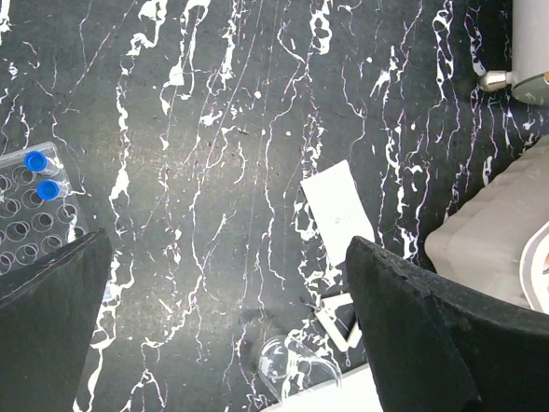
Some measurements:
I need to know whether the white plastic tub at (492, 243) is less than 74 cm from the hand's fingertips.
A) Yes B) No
A
